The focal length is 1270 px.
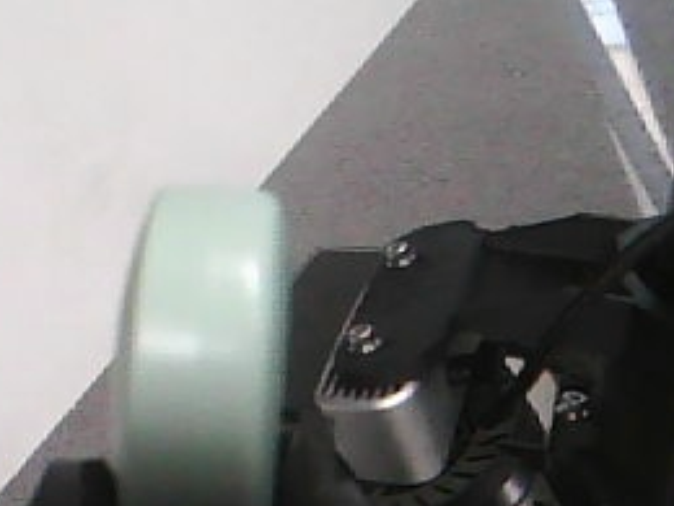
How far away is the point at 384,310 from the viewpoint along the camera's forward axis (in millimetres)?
312

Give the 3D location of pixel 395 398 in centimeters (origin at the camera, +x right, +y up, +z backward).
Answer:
(1.3, -3.2, -28.4)

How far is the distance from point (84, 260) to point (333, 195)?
0.165 metres

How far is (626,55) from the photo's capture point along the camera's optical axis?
2.609ft

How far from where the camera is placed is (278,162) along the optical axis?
0.882 meters

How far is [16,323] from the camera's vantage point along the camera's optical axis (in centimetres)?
71.5

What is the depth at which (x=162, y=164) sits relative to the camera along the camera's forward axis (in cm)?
80.0

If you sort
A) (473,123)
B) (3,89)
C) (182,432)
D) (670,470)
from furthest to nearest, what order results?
(473,123), (3,89), (670,470), (182,432)

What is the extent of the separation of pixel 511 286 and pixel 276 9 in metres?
0.604

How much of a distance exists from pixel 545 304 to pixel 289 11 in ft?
2.041

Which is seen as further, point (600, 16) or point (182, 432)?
point (600, 16)

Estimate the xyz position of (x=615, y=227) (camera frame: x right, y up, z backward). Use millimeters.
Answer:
(65, 6, -309)

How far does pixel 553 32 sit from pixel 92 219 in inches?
12.97

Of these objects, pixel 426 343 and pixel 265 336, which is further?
pixel 426 343

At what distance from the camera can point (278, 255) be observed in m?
0.119

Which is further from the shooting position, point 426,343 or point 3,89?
point 3,89

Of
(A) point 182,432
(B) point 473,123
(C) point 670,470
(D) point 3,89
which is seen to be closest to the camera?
(A) point 182,432

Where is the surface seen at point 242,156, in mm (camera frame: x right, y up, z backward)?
(-64, 65, -858)

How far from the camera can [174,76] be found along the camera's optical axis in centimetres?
80.7

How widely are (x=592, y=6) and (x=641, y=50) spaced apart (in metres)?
0.081

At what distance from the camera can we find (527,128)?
0.777 meters

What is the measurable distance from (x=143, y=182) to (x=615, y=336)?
0.537 m

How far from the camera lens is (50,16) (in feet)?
2.387
